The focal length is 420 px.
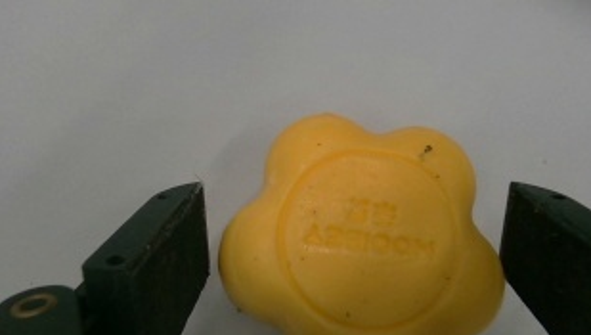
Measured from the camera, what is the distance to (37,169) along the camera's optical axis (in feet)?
0.423

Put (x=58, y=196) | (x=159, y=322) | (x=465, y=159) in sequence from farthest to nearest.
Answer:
(x=58, y=196) > (x=465, y=159) > (x=159, y=322)

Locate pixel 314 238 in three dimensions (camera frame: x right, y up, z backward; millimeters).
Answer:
(4, -15, -86)

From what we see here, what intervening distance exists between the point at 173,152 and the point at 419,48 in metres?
0.089

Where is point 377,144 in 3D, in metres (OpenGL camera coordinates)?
(0.019, 0.005, -0.096)

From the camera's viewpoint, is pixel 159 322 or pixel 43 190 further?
pixel 43 190

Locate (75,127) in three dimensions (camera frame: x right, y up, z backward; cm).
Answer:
(-6.9, 1.3, -13.3)

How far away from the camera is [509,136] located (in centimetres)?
13.2

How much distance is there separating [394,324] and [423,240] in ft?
0.060

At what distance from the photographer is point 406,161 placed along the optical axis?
0.303 ft

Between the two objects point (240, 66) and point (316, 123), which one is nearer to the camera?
point (316, 123)

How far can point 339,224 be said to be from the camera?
0.287 feet

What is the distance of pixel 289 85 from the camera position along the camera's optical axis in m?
0.137

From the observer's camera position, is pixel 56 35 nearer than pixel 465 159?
No

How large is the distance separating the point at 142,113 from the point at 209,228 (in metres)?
0.044

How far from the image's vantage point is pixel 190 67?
0.458ft

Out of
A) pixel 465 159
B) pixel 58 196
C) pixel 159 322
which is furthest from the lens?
pixel 58 196

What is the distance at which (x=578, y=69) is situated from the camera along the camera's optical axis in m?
0.139

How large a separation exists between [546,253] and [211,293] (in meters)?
0.084

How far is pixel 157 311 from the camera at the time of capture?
6.9cm

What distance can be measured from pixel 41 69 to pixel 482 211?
149mm

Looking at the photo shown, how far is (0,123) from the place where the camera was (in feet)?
0.439

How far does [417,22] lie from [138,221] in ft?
0.380
